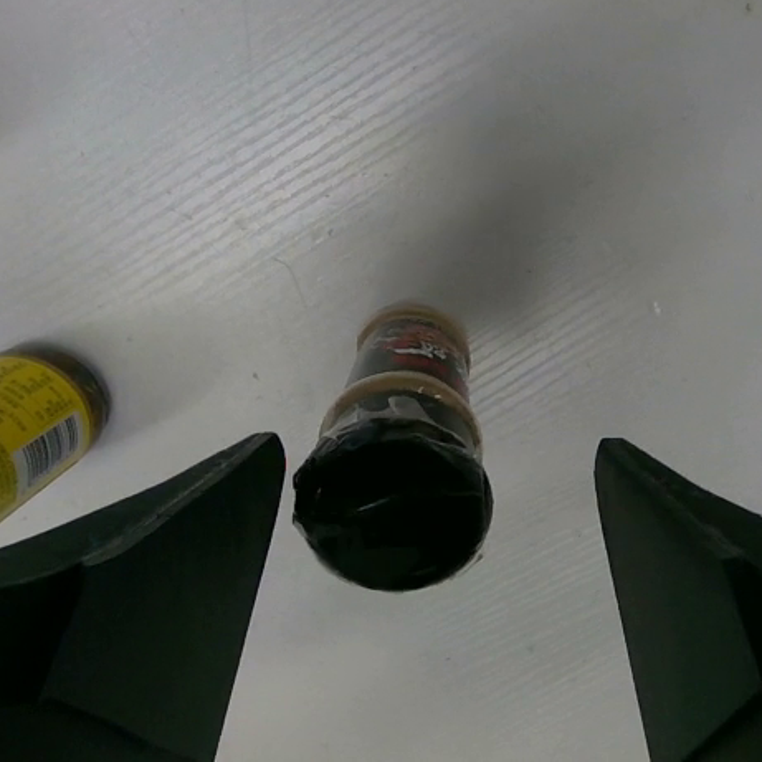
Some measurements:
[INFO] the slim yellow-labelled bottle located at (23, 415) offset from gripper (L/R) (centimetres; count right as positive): -12.4
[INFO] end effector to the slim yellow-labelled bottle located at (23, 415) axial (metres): 0.028
